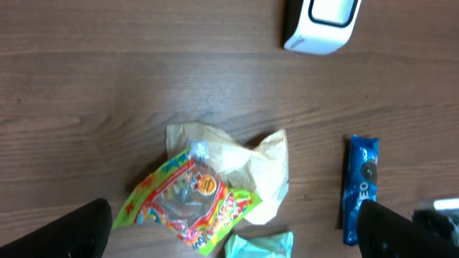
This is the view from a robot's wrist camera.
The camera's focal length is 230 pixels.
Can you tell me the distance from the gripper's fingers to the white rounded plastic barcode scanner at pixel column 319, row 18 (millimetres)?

324

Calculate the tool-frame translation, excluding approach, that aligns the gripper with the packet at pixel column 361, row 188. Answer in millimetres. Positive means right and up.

224, -193

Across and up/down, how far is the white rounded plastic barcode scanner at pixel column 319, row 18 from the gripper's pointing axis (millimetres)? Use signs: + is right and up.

125, 69

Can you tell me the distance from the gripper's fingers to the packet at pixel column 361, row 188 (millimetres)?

381

